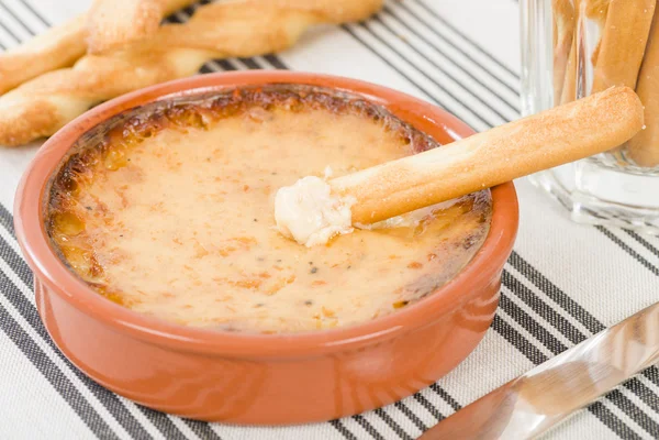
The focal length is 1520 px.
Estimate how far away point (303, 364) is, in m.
0.412
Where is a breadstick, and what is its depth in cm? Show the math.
Pixel: (493, 155)
Edges: (333, 193), (640, 109)
Size in the image = √((640 - 333)² + (193 - 109)²) = 318 px
Actual size ≈ 9.6 cm
Depth = focal length × actual size / size in the image = 1520 × 9.6 / 318 = 45.9 cm
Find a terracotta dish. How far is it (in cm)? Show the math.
Pixel: (260, 358)
Edges: (36, 292), (493, 314)
Size in the image = √((493 - 36)² + (314 - 292)²) = 458 px
Actual size ≈ 12.8 cm
Depth = focal length × actual size / size in the image = 1520 × 12.8 / 458 = 42.5 cm
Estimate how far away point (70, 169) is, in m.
0.475
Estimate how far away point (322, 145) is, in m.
0.498
